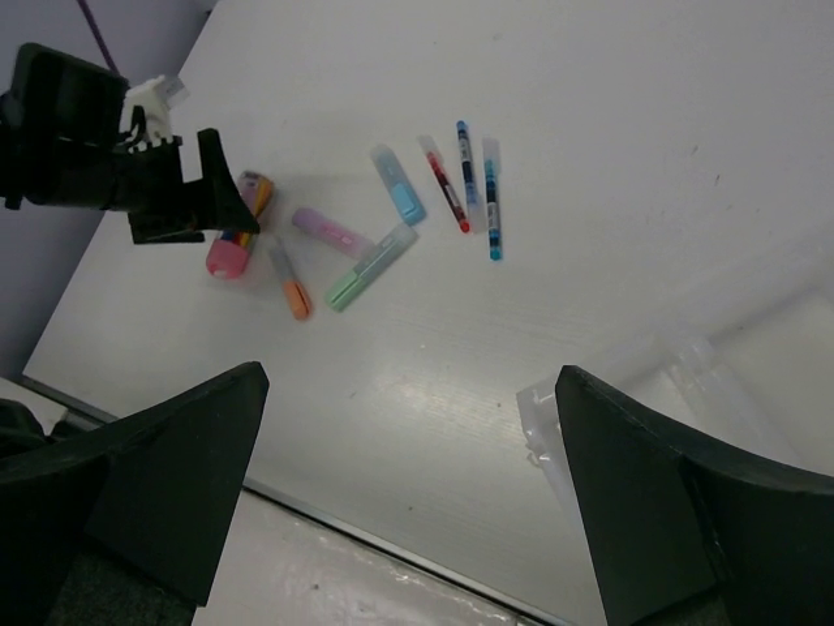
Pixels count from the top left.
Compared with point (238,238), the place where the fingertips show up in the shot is lower.
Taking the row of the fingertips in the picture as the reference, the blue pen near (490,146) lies above it.
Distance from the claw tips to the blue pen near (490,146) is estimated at 435 millimetres.
